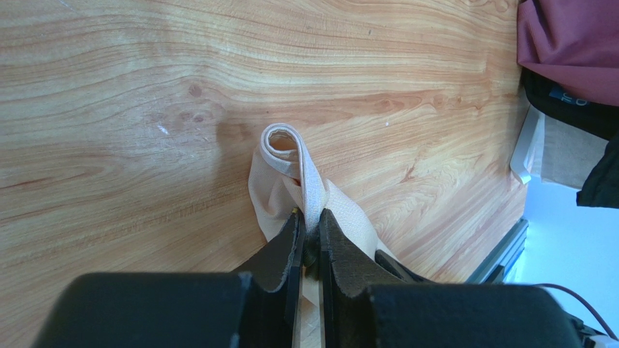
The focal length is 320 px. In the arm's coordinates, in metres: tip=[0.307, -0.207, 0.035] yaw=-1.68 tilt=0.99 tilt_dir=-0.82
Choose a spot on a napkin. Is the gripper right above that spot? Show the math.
Napkin: pixel (290, 170)
Going straight down, the gripper lands at: (275, 204)
Error right in the picture: about -0.011 m (as if seen from straight overhead; perspective puts the point's pixel right of the landing spot)
Error up in the picture: about 0.023 m
Picture right, in the arm's axes = (cos(yaw), sin(yaw)) = (cos(-1.68), sin(-1.68)) = (-0.109, -0.994)
Picture up, in the arm's axes = (-sin(yaw), cos(yaw)) = (0.994, -0.109)
Move = error right * picture right + error up * picture up = -0.011 * (-0.109, -0.994) + 0.023 * (0.994, -0.109) = (0.024, 0.008) m
Goal = tip + move = (0.307, -0.207) + (0.024, 0.008) = (0.331, -0.199) m
Length of the move = sqrt(0.024^2 + 0.008^2) = 0.025 m
Lined up (within 0.02 m)? 0.025 >= 0.02, so no
